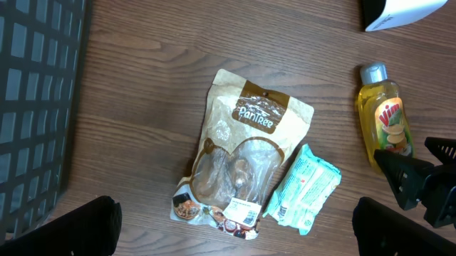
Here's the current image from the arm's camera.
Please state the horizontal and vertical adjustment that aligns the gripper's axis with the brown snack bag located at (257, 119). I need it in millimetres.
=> The gripper should go 41 millimetres right and 64 millimetres down.
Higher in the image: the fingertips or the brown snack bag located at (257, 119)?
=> In the image, the brown snack bag located at (257, 119) appears higher than the fingertips.
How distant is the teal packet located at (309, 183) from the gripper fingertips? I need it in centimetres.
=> I'd put it at 27.5 centimetres.
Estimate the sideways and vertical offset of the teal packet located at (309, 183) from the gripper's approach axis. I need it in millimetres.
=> The alignment correction needed for the teal packet located at (309, 183) in the end effector's frame is 118 millimetres right and 149 millimetres down.
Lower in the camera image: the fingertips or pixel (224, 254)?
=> Pixel (224, 254) is lower in the camera image.
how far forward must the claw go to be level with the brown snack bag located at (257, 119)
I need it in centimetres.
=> 23.8 centimetres more.
